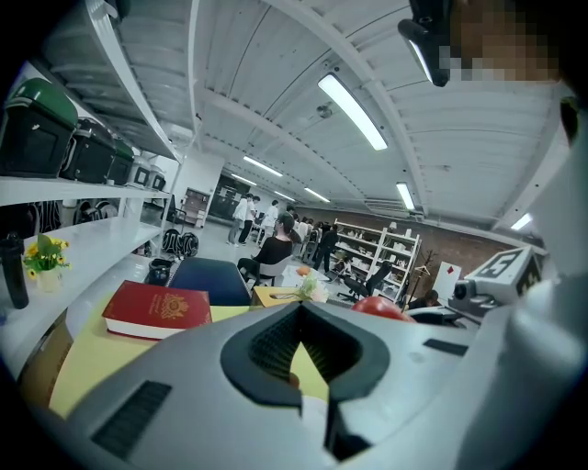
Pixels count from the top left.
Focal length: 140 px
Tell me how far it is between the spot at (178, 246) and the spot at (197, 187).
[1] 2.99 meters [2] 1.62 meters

[1] 2.99 meters

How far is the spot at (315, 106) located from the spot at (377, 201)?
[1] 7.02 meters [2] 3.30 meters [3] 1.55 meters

[2] 3.30 meters

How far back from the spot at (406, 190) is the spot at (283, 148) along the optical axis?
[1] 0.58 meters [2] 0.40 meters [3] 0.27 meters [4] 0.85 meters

[4] 0.85 meters

